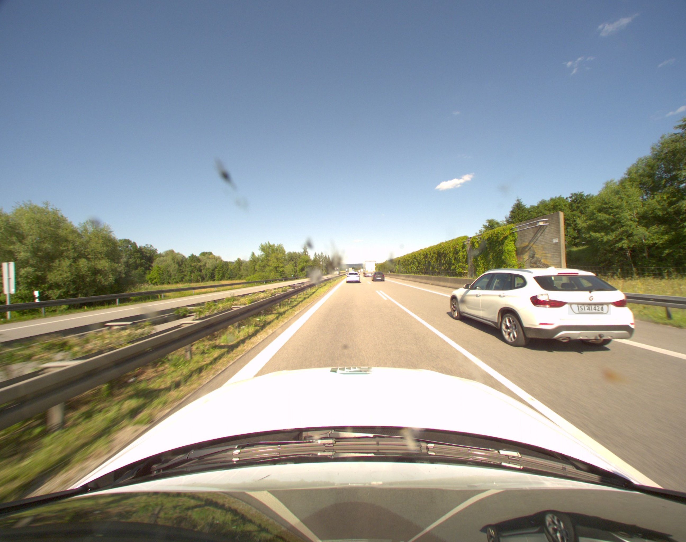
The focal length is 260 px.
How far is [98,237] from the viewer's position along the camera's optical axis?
2868 centimetres

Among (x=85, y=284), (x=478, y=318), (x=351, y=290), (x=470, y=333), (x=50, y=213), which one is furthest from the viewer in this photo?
(x=50, y=213)

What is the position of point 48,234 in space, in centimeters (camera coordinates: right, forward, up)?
(-3032, 2604, 355)

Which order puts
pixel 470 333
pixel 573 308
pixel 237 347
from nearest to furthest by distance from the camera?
pixel 573 308
pixel 237 347
pixel 470 333

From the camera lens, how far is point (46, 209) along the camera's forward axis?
29.7 meters

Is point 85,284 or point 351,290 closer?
point 351,290

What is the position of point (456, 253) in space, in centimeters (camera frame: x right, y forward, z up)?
(1049, 2473, 151)

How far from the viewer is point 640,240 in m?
28.5

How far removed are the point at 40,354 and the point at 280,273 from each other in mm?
58037

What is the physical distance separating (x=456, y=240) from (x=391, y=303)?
54.6 ft

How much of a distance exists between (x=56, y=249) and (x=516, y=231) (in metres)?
42.2

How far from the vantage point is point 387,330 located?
641 centimetres

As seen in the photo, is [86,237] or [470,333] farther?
[86,237]

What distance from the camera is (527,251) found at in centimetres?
1550

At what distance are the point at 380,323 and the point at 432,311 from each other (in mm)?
2860

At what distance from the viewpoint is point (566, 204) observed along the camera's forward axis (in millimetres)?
55905

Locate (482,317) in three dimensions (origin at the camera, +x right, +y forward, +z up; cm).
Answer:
(326, 619, -114)

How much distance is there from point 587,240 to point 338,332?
45.3 metres

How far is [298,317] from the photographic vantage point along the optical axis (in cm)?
829

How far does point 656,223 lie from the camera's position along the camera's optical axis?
98.7 feet

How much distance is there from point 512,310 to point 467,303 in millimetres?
2032

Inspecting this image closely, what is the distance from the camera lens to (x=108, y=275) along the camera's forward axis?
29111 millimetres

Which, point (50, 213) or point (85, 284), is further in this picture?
point (50, 213)
